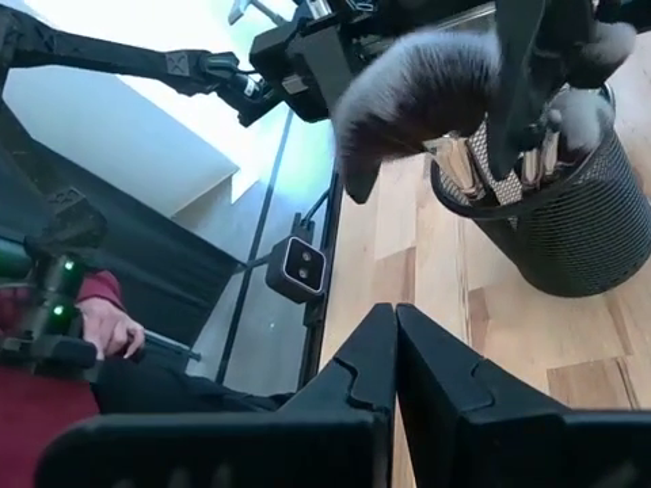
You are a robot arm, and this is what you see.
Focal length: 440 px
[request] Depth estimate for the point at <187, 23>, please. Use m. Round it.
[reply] 2.5 metres
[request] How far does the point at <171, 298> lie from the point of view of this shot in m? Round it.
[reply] 2.3 metres
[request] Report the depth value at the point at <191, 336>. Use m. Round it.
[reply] 2.4 metres
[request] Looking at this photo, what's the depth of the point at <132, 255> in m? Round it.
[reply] 2.2 metres
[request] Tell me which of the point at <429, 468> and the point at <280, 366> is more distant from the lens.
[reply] The point at <280, 366>
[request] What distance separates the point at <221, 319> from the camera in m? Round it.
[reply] 2.3 metres
